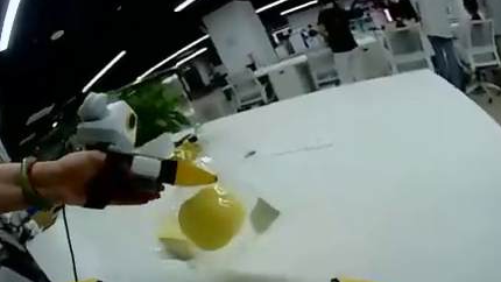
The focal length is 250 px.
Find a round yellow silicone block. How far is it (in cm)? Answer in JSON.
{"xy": [210, 219], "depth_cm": 28.6}
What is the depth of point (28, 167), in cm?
24.3
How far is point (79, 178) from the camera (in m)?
0.268
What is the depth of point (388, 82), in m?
0.774
